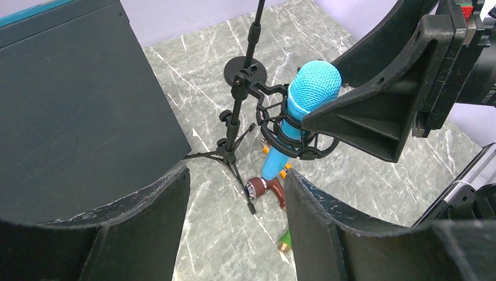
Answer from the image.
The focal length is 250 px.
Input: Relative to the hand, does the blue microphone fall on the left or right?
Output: right
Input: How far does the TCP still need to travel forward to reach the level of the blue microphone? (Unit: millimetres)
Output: 103 millimeters
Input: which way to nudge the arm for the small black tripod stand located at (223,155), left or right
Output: left
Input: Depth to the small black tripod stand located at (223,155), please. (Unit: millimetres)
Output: 474 millimeters
